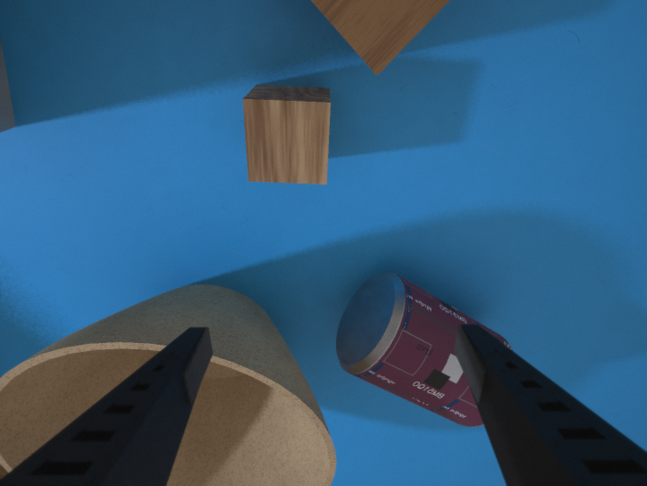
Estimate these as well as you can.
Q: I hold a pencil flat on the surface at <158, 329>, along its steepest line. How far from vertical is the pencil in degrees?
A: 19 deg
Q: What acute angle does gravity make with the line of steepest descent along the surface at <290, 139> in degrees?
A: 90 deg
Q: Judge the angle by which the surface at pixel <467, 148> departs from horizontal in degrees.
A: 0 deg
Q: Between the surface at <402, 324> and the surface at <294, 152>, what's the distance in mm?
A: 118 millimetres
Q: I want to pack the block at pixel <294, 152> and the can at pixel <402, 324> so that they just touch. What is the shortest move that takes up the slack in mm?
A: 84 millimetres
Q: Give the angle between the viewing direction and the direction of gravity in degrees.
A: 31 deg
